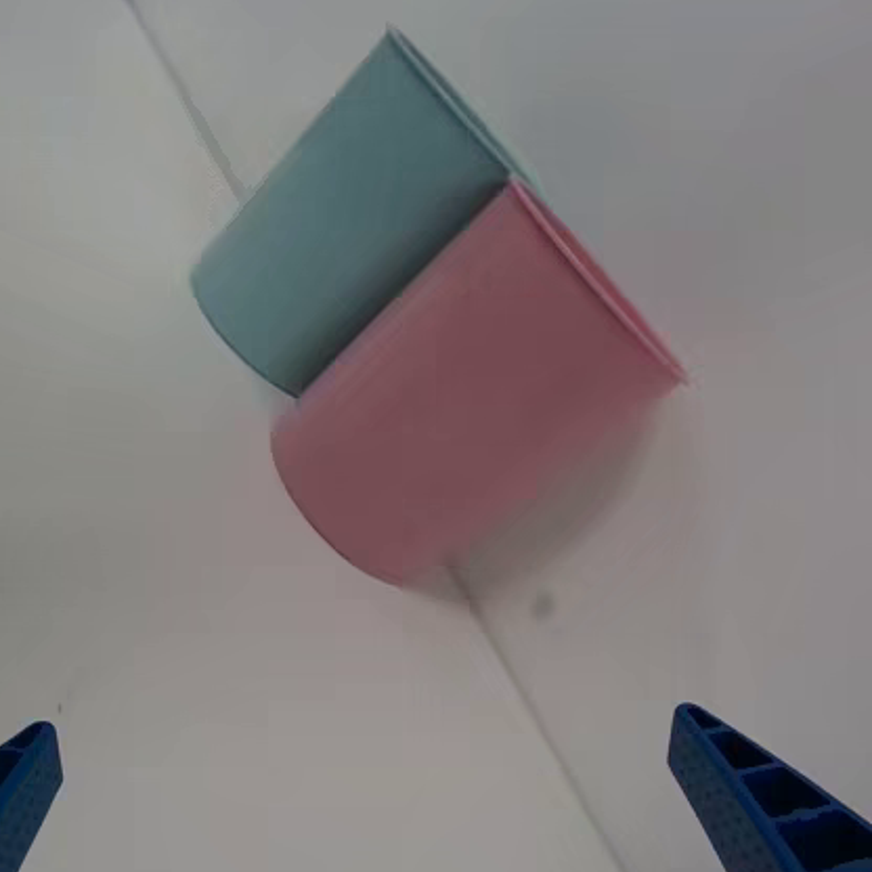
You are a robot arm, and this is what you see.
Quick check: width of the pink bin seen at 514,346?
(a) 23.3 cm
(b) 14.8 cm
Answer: b
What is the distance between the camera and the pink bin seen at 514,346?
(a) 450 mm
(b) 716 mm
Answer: a
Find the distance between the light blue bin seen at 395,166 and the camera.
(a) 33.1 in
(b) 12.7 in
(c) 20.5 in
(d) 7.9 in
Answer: c
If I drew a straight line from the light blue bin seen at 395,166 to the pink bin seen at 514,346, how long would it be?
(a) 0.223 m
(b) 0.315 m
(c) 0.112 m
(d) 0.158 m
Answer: d
